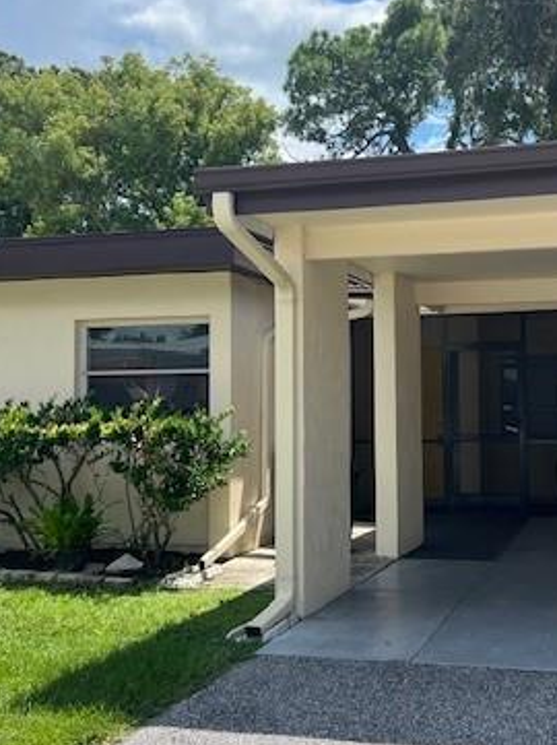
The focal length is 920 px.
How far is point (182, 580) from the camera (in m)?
7.488
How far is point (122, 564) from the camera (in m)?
7.840
